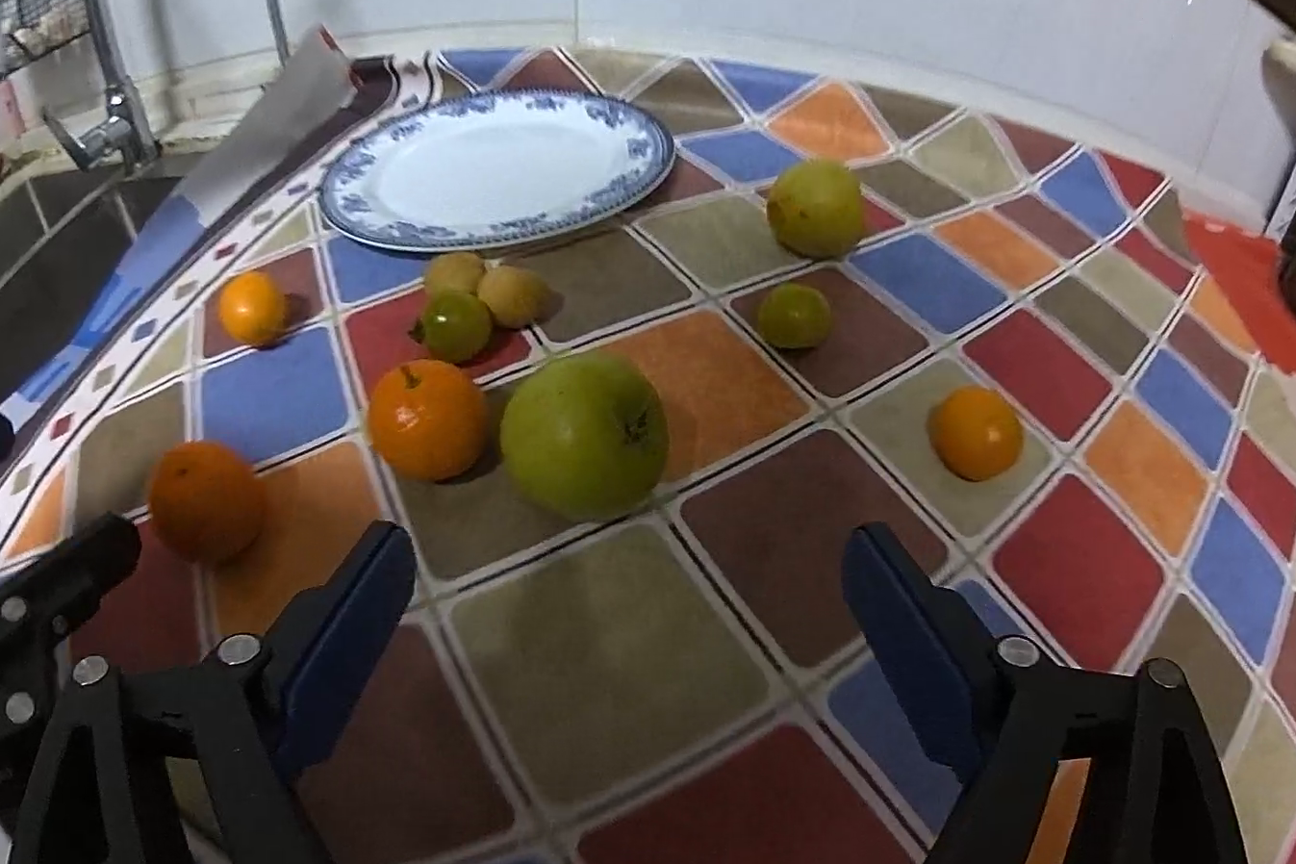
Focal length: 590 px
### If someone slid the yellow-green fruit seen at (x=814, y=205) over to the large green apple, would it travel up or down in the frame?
Down

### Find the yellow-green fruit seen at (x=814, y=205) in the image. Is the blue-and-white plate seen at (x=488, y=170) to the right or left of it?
Left

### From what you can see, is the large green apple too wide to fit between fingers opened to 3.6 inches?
No

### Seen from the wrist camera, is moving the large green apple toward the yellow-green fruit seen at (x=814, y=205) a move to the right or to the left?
Right

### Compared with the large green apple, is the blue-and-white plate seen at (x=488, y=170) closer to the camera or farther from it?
Farther

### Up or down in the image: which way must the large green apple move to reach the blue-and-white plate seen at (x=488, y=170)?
Up

